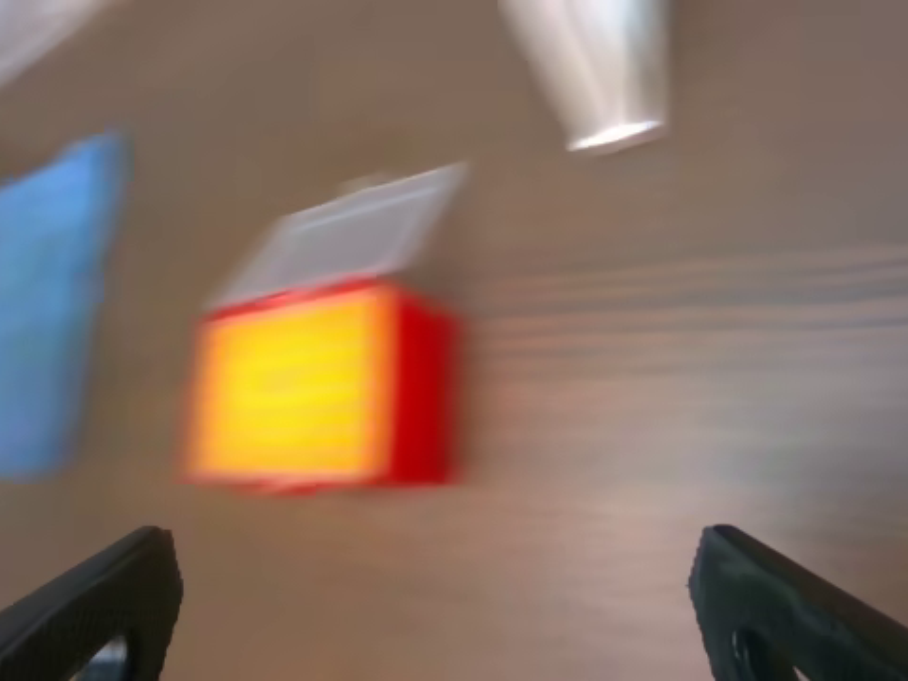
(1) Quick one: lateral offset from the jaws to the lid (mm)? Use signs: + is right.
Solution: -51
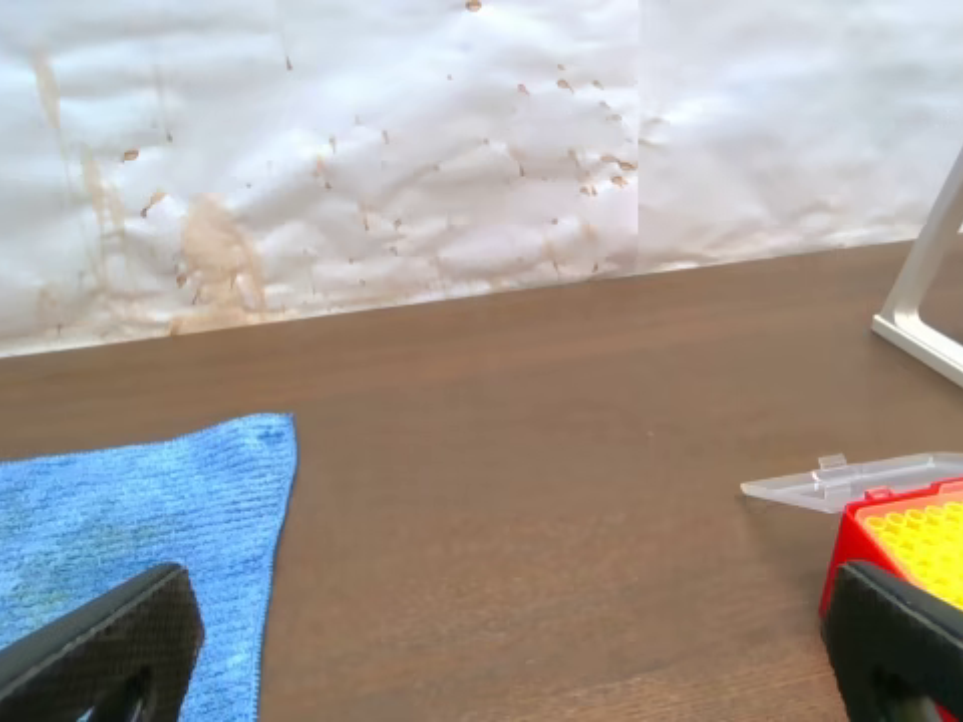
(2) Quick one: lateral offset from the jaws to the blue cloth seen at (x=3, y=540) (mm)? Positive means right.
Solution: -286
